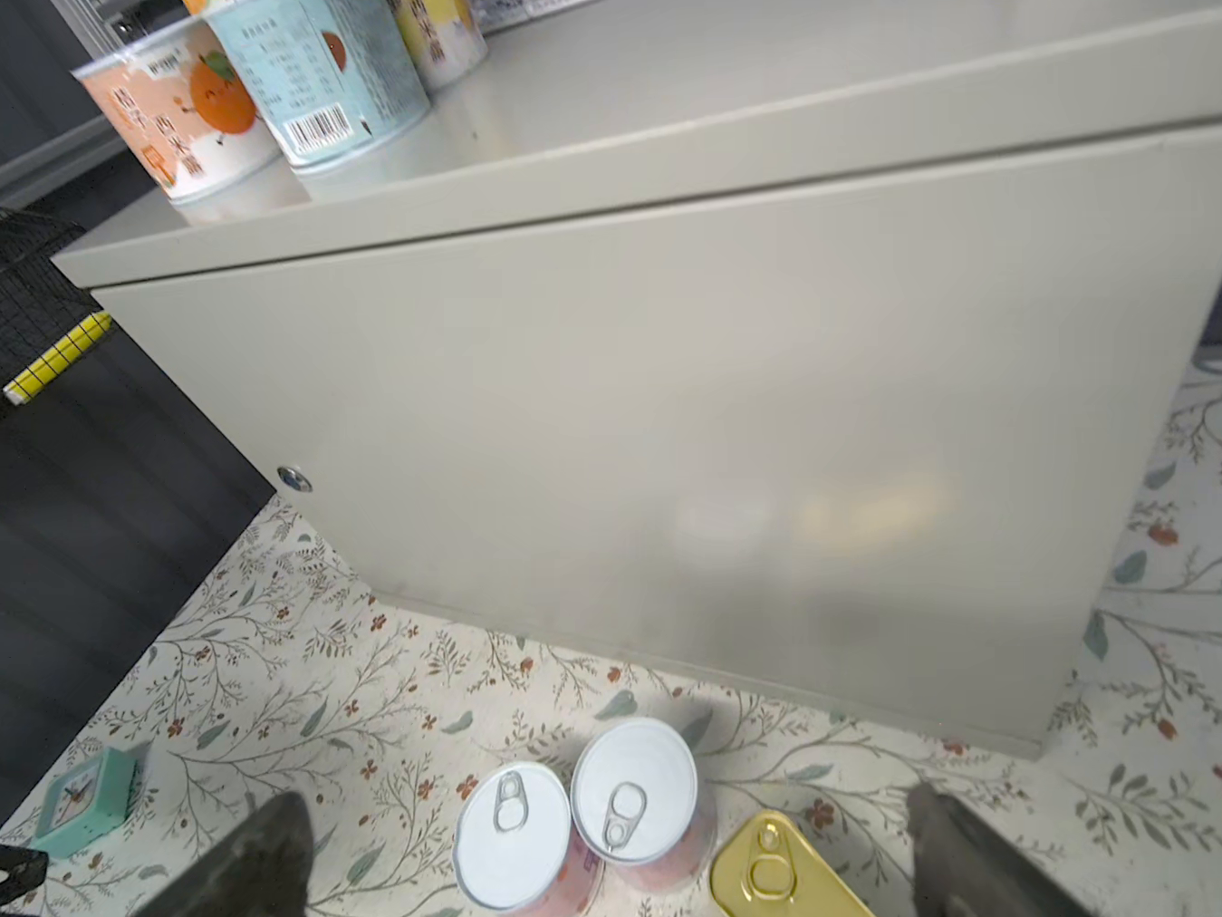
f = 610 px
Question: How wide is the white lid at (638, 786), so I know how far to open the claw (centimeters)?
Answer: 7.3 cm.

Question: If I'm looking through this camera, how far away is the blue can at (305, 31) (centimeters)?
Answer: 24.8 cm.

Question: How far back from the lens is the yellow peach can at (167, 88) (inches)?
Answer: 11.7 in.

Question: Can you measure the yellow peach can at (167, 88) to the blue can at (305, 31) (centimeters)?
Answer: 10.4 cm.

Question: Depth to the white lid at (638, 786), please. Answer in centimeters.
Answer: 34.9 cm.

